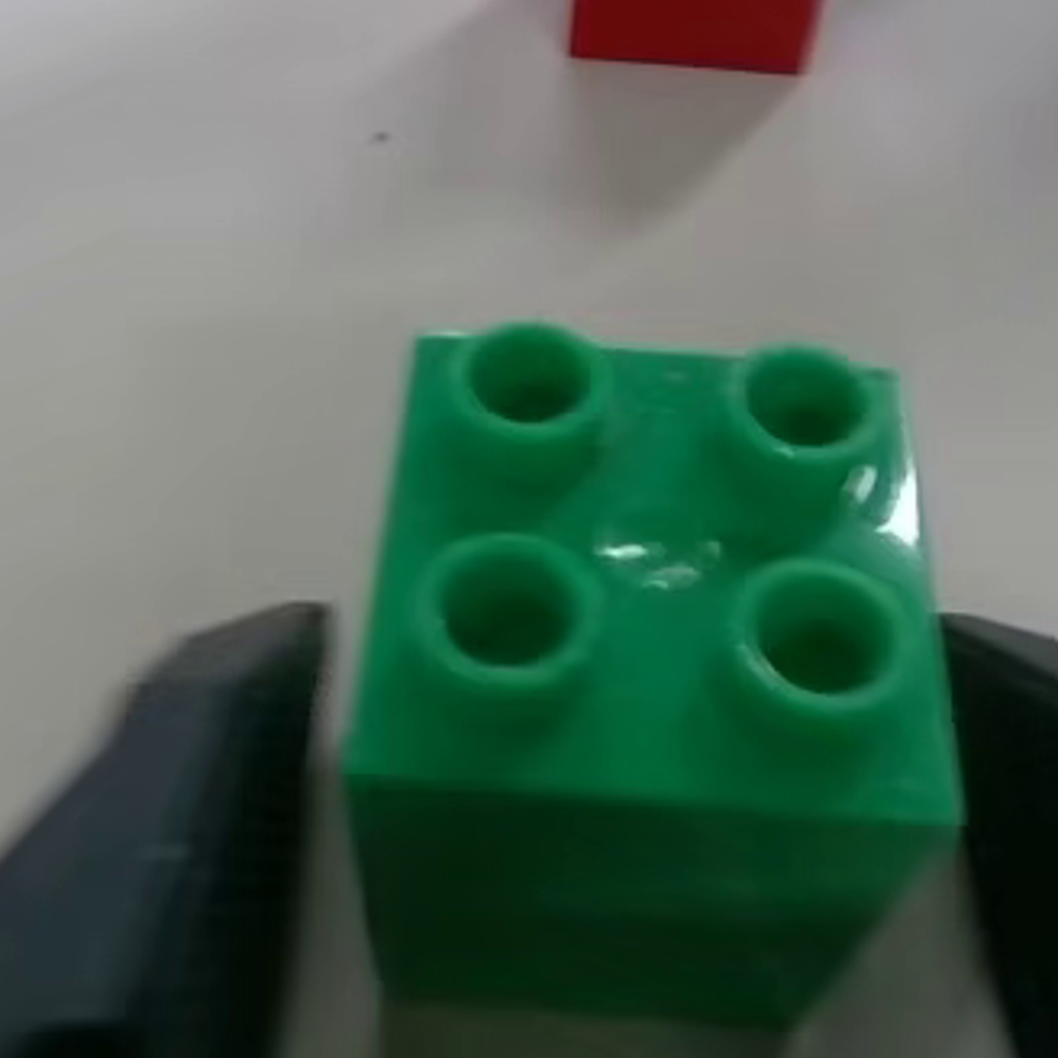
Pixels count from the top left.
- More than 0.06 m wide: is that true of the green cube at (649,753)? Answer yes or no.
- No
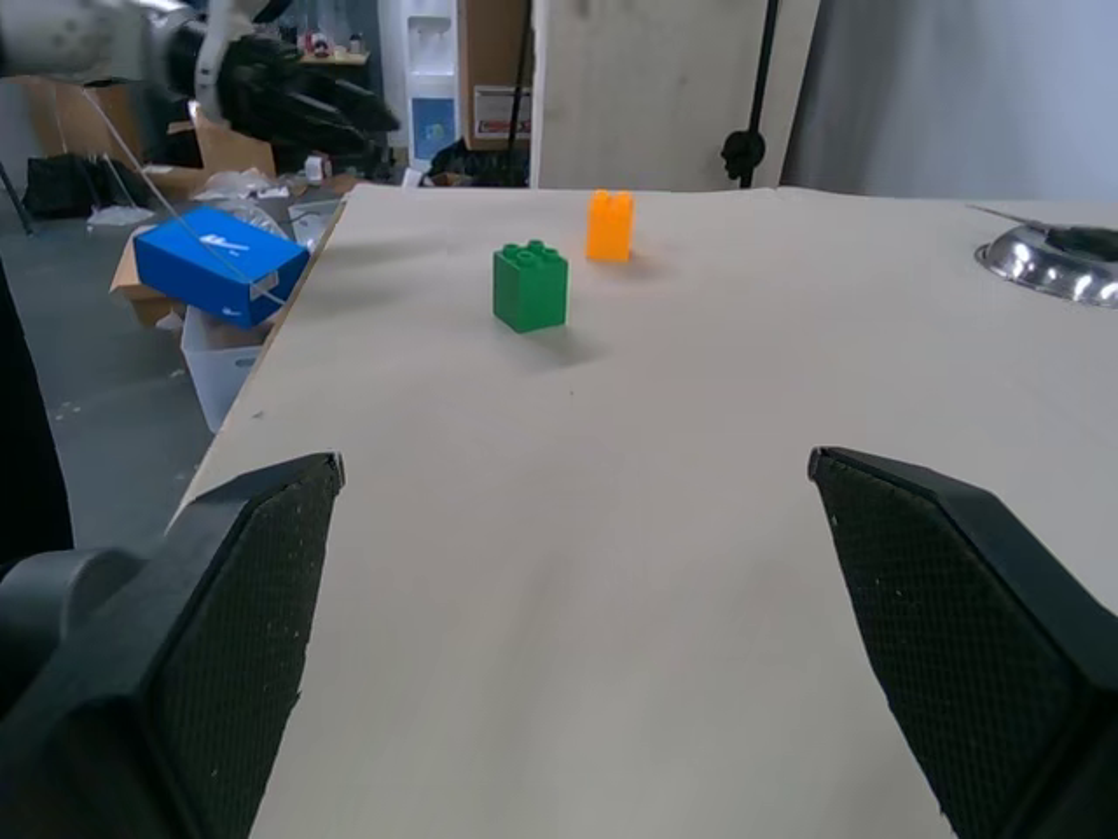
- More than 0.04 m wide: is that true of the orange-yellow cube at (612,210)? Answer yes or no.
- No
